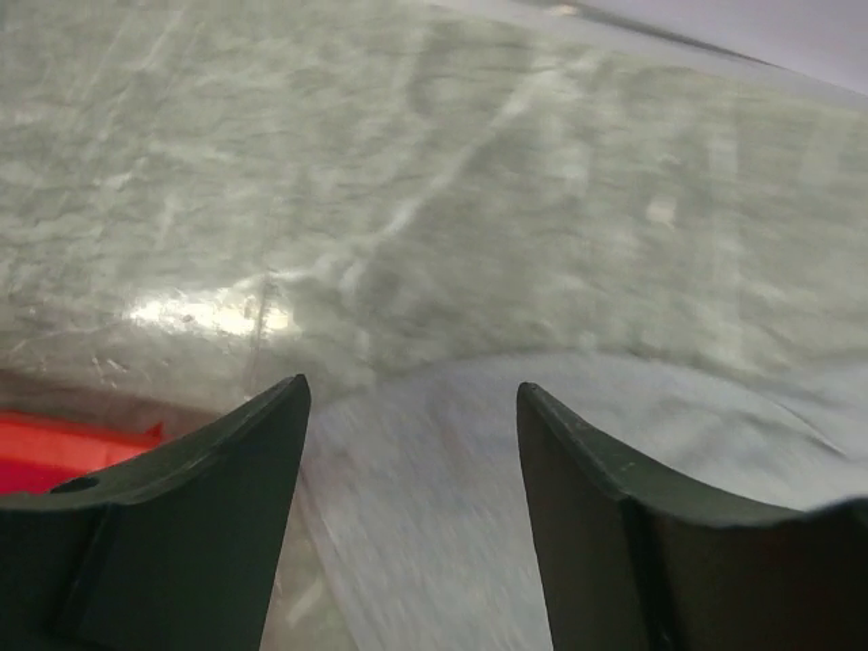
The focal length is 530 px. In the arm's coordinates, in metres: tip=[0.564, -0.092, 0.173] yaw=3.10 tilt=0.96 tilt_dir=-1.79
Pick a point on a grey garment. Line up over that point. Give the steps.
Grey garment: at (414, 491)
Going straight down, the gripper lands at: (357, 375)
Gap right in the picture ≈ 0.033 m
Gap up in the picture ≈ -0.064 m
Picture right, in the arm's axes = (cos(yaw), sin(yaw)) = (cos(3.10), sin(3.10)) = (-0.999, 0.042)
Picture up, in the arm's axes = (-sin(yaw), cos(yaw)) = (-0.042, -0.999)
Move = gap right × picture right + gap up × picture up = 0.033 × (-0.999, 0.042) + (-0.064) × (-0.042, -0.999) = (-0.030, 0.065) m
New position = tip + move = (0.564, -0.092) + (-0.030, 0.065) = (0.534, -0.027) m
Distance to move = √((-0.030)² + 0.065²) = 0.072 m
Lined up before the move (within 0.02 m)? 0.072 ≥ 0.02, so no
